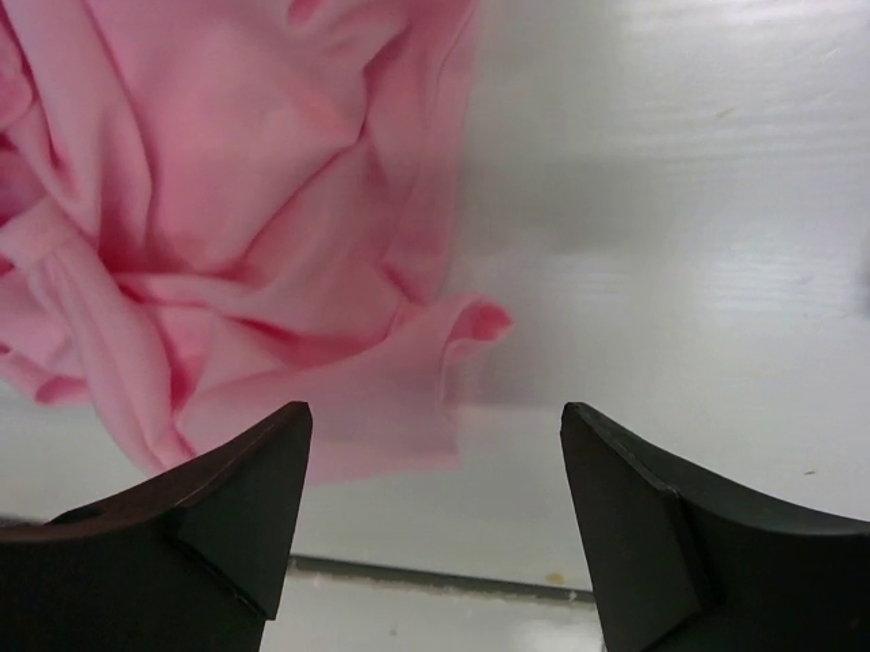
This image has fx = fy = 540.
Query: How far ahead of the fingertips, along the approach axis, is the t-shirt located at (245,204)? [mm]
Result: 88 mm
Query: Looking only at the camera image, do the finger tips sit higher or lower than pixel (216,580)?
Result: higher
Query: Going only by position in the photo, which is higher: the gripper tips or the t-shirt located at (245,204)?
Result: the t-shirt located at (245,204)
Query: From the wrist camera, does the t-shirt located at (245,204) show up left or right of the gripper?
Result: left
